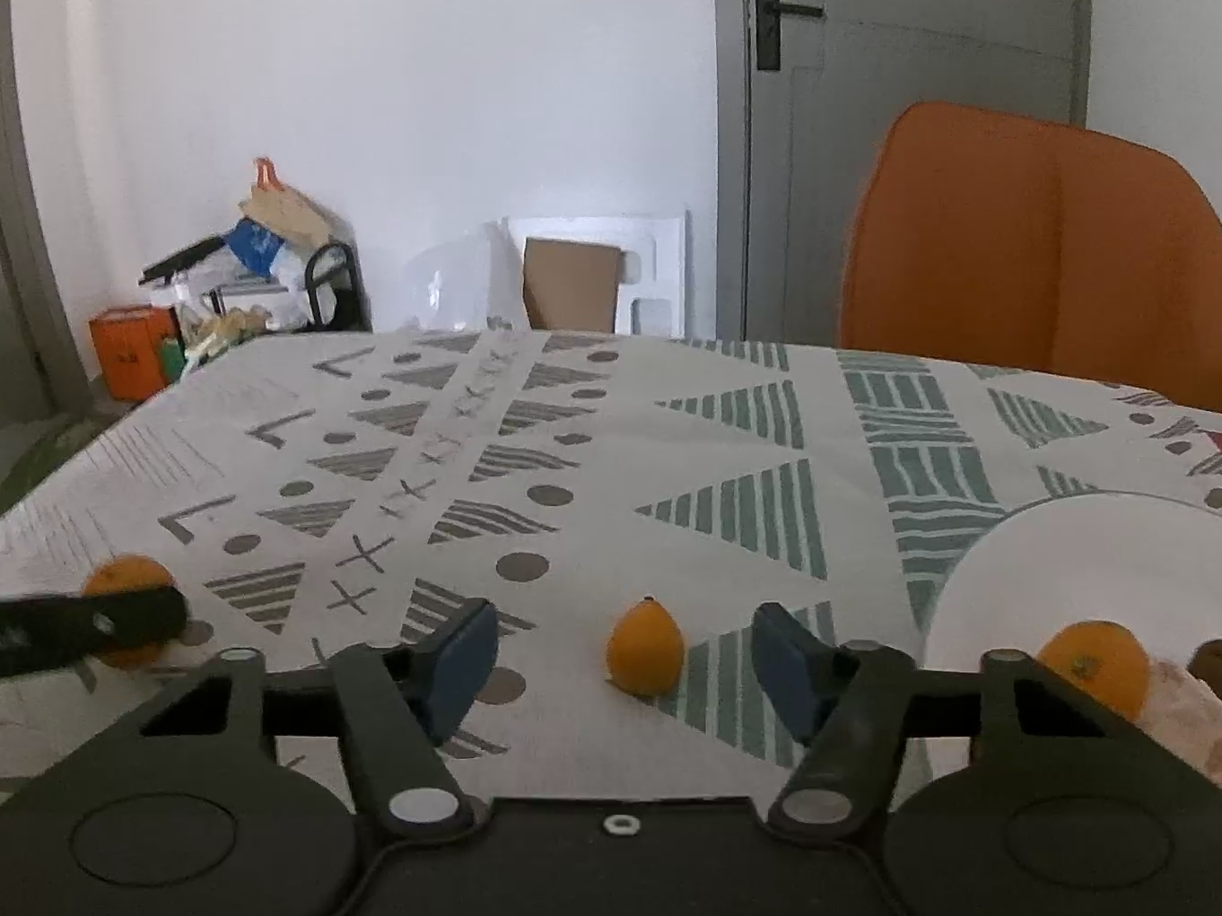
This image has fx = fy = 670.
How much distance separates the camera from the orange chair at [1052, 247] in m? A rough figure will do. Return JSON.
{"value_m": 0.55}
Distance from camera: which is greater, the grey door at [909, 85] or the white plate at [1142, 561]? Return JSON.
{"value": "grey door"}
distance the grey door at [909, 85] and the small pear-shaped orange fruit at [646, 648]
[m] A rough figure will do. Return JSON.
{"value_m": 1.51}
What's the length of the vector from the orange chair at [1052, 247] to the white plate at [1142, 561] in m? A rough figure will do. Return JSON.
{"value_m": 0.50}
